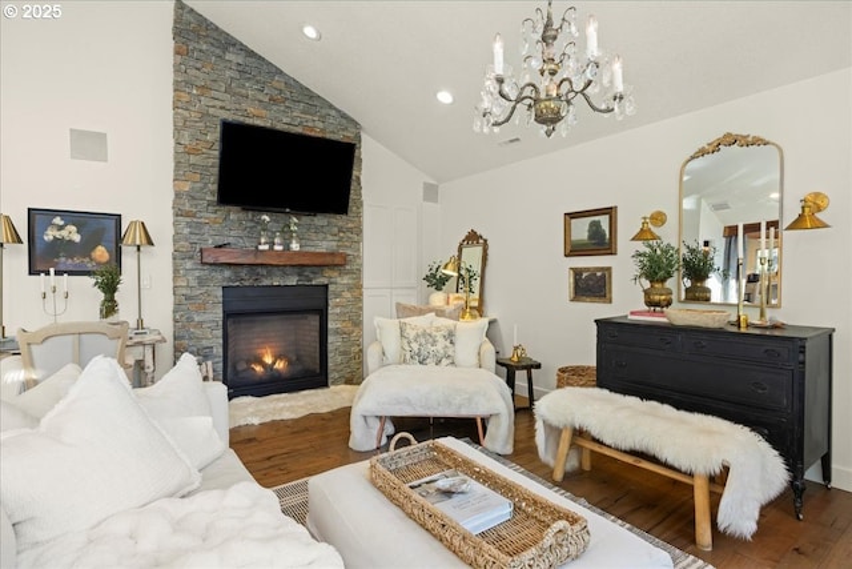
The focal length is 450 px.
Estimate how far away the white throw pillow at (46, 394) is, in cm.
151.1
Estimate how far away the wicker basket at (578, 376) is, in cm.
349.6
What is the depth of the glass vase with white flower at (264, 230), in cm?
427.9
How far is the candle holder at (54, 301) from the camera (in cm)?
345.1
